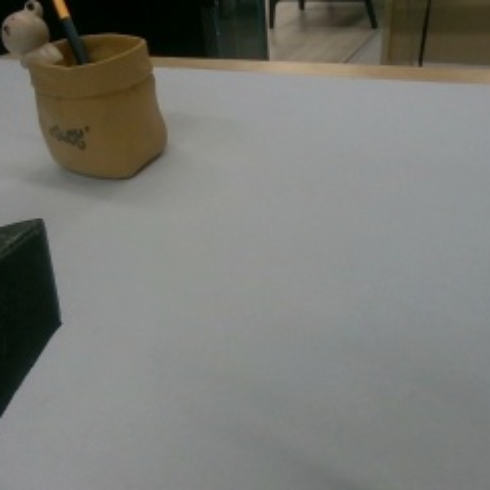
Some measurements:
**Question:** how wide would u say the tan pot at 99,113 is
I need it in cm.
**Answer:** Roughly 7.9 cm

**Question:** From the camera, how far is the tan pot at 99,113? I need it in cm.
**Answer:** Roughly 27.2 cm

